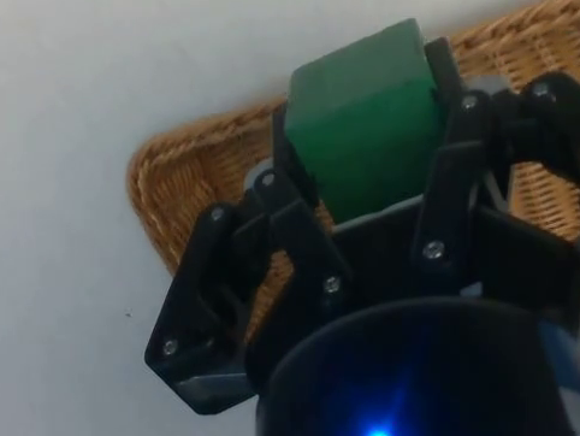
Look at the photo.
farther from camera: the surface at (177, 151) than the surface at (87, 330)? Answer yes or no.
No.
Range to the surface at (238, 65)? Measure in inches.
17.1
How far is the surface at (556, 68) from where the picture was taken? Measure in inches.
16.4
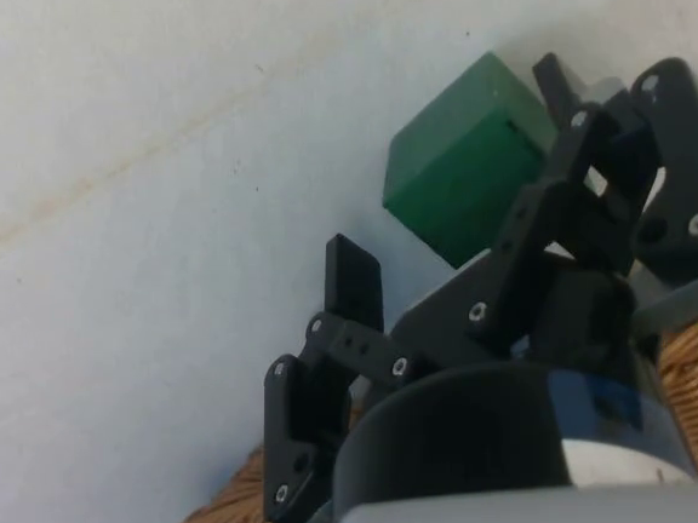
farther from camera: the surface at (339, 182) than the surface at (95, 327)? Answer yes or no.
No.
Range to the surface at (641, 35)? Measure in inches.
9.6
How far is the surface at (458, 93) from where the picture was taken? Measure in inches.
9.6
